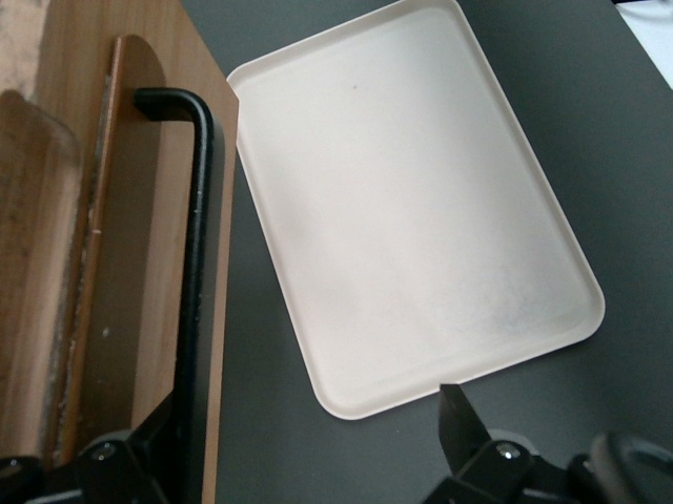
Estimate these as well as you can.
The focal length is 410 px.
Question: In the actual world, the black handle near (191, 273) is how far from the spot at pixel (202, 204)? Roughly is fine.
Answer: approx. 1 inch

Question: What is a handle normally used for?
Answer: A handle is normally used for gripping something to pull, open or carry it.

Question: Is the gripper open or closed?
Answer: The gripper is open, with its fingers spread wide apart.

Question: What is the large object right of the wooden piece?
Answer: It is an empty cream-colored tray with rounded corners.

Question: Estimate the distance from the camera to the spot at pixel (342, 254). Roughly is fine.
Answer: approx. 16 inches

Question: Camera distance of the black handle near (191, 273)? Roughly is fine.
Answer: approx. 5 inches

